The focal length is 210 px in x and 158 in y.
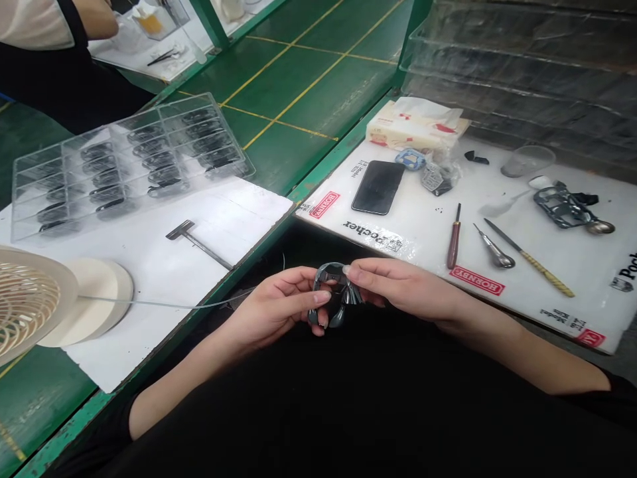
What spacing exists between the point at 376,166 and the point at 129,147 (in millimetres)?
638

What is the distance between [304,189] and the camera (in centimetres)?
48.0

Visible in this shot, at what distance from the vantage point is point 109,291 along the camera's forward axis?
15.35 inches

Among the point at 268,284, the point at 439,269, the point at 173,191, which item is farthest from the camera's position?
the point at 173,191

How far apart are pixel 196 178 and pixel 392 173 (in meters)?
0.448

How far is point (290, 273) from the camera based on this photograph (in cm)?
27.0

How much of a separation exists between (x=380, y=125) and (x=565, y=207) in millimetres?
399

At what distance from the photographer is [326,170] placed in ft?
1.600

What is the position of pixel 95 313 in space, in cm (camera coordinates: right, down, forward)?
(-41.7, 18.6, 37.3)

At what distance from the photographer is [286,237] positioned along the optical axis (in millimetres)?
862

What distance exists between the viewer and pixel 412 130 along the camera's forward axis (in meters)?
0.417

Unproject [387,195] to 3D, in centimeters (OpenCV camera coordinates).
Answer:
(13.8, -11.4, 43.0)

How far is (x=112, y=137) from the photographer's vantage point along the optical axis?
517 mm

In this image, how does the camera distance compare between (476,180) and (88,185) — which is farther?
(88,185)

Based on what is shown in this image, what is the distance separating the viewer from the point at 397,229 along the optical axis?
419 mm

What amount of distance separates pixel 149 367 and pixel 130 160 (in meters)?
0.647

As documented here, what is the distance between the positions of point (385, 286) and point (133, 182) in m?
0.653

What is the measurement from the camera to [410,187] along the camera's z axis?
0.444 meters

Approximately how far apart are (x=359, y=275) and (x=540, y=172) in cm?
49.5

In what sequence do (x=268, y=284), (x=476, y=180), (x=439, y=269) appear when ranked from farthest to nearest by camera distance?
1. (x=476, y=180)
2. (x=439, y=269)
3. (x=268, y=284)

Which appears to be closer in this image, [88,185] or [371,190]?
[371,190]

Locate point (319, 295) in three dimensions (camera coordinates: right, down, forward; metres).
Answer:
(0.001, 0.086, 0.238)
